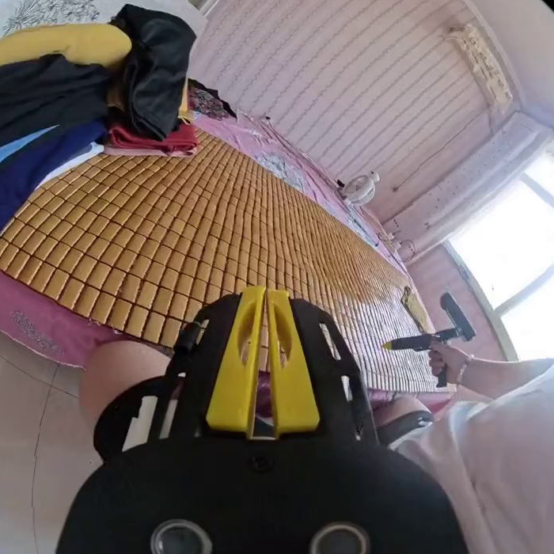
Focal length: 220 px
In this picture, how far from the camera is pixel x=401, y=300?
Depth: 1117mm.

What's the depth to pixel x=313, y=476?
That's 40mm.

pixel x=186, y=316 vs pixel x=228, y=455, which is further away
I think pixel x=186, y=316.

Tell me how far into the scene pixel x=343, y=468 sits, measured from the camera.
Approximately 42mm.

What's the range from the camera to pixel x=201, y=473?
39mm or so.

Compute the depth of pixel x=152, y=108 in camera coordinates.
Looks like 359mm.

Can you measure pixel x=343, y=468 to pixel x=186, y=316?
Roughly 334mm.

